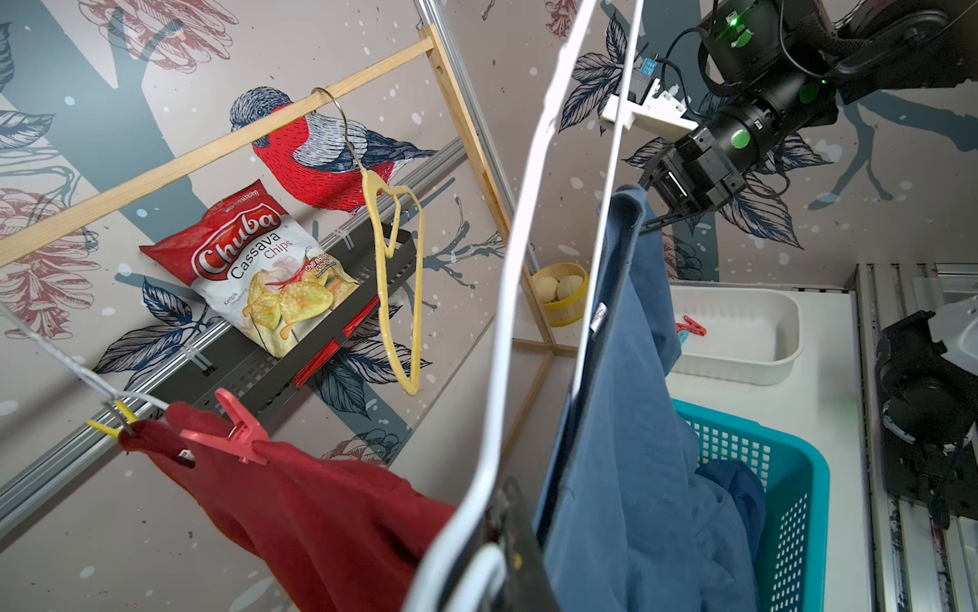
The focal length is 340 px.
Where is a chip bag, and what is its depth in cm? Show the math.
Pixel: (246, 258)
Edges: (202, 217), (311, 329)
Span in the image = √((311 − 202)² + (329 − 217)²) = 156 px
Real span ≈ 23.1 cm
Depth = focal length × real span ÷ span in the image = 340 × 23.1 ÷ 156 = 50.3 cm
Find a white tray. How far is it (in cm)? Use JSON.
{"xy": [769, 315], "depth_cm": 61.1}
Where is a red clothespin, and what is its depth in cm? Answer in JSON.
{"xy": [249, 430], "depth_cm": 19.3}
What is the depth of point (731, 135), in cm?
29.5
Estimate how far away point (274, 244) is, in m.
0.513
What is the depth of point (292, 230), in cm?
53.9
